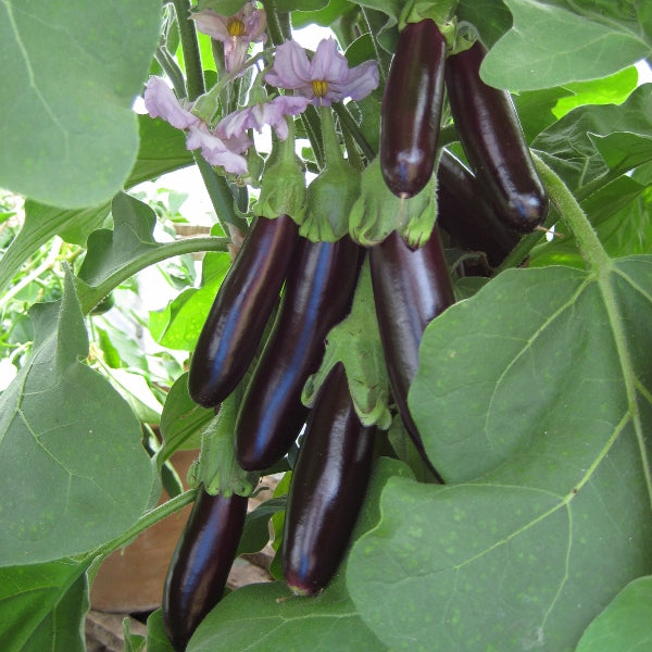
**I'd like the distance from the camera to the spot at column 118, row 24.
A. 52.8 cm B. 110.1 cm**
A

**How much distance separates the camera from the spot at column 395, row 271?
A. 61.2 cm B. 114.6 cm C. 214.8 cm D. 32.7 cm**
A

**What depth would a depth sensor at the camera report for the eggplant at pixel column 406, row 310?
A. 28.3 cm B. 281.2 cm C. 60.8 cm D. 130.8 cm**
C

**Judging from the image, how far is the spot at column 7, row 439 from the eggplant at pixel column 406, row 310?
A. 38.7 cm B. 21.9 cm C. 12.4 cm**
B

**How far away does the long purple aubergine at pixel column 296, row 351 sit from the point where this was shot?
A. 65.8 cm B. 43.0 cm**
A

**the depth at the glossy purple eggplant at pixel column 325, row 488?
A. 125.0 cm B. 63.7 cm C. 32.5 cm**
B

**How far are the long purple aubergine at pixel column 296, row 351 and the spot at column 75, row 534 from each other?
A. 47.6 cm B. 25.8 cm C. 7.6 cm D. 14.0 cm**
D

